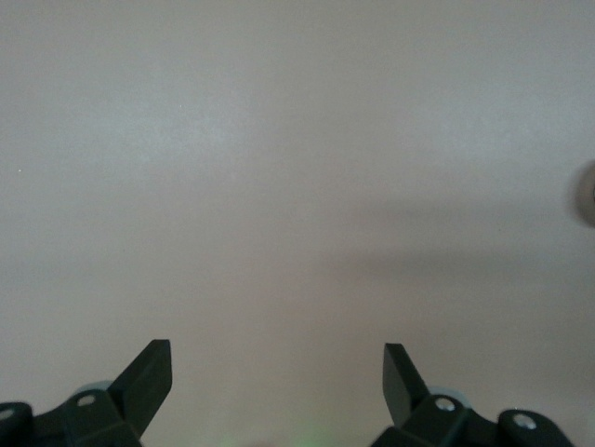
[request] I want to know how far point (242, 209) is from the camera. Measure in centimetres. Just the number.
[reply] 59.5
[request] What distance is there between point (152, 169) and point (60, 101), in centimetres? Just the number.
[reply] 17.4
[request] What's the camera depth reading for point (152, 169), in centimetres? Just the number.
[reply] 58.4
[request] Point (447, 196) closer than 30 cm to the lens?
[reply] No.
[request] Using depth, how far is point (382, 429) from point (447, 196), in centimetres? Just the number.
[reply] 44.0
